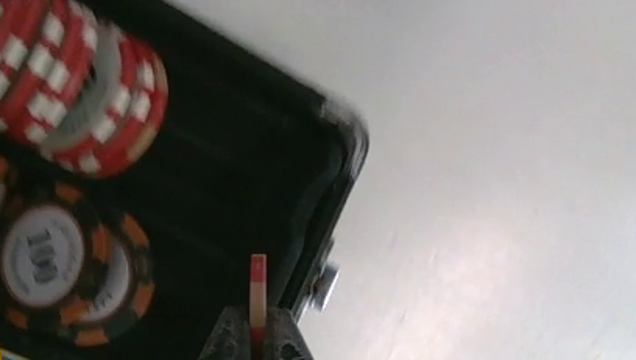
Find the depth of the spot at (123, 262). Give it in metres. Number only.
0.176
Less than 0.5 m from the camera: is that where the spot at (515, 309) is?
yes
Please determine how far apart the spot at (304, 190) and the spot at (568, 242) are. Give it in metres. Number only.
0.130
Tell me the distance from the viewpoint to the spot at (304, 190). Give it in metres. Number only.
0.196
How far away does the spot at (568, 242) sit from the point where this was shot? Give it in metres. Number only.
0.273
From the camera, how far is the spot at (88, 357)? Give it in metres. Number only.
0.178
